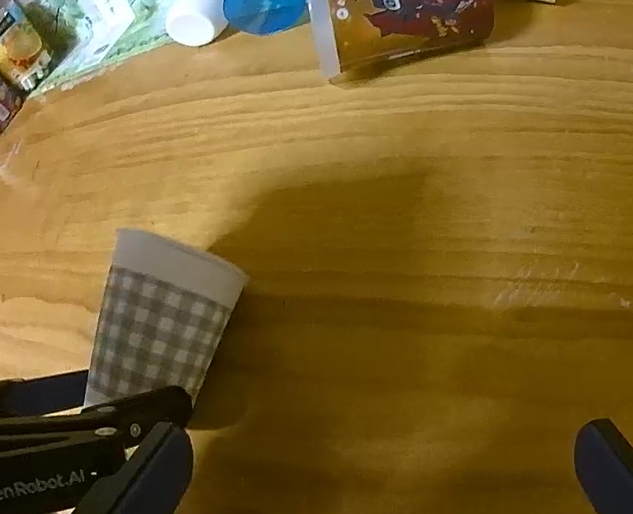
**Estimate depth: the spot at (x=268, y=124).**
30.6 centimeters.

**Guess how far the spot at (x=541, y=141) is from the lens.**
22.5 centimeters.

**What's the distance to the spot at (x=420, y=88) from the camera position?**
27.4 centimeters.

